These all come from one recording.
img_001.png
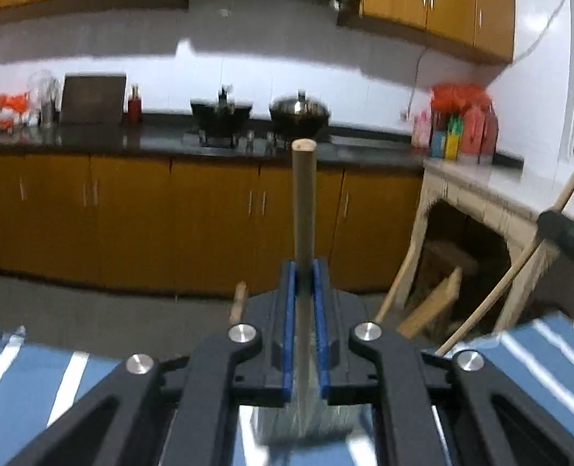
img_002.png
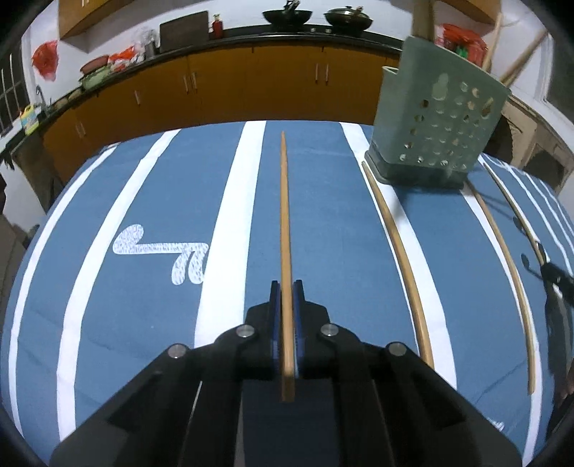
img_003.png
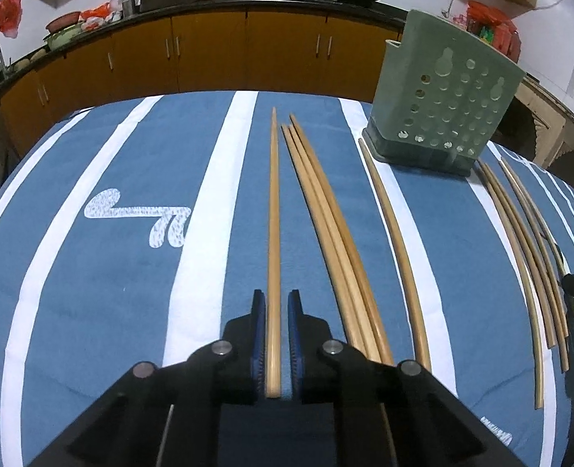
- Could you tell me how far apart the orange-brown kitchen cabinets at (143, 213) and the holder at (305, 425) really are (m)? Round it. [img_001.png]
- It's about 1.3 m.
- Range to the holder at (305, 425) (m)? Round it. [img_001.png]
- Estimated at 0.3 m.
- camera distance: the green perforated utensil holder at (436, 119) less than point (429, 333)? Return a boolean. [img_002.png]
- false
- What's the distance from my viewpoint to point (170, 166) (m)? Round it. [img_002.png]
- About 0.2 m from the camera.
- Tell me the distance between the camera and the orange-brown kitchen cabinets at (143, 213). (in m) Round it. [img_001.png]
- I'd say 1.4 m.
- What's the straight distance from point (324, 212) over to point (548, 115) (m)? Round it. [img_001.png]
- Roughly 1.4 m.
